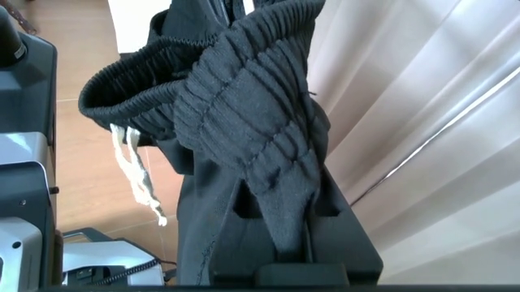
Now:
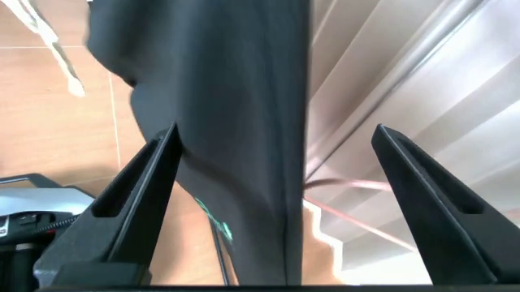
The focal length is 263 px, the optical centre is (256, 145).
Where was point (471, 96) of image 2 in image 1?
[501, 159]
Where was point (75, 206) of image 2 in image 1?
[127, 259]
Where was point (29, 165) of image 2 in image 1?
[75, 214]
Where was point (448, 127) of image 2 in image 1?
[479, 185]
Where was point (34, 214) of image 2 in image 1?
[90, 268]
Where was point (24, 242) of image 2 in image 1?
out of view
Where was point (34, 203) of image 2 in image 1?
[91, 258]
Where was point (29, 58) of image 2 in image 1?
[71, 110]
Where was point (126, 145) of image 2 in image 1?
[160, 190]
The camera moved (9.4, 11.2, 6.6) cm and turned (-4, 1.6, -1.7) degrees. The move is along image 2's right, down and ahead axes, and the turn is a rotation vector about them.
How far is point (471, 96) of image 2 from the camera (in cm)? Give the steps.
Match in image 1: (501, 159)
Lens distortion: too large to triangulate
Depth ≈ 54.2 cm
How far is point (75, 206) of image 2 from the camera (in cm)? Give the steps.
Match in image 1: (127, 259)
Lens distortion: small
With the camera's turn undone = (127, 259) rotated by (4, -1.6, 1.7) degrees = (118, 235)
Disparity in x = 118 − 75 = 43 px
Pixels from centre = 118 − 256 = -138 px
Depth = (focal length × move right − pixels from centre × move ahead) / disparity = (263 × 9.4 − (-138) × 6.6) / 43 = (2472.2 − (-910.8)) / 43 = 3383 / 43 = 78.7 cm
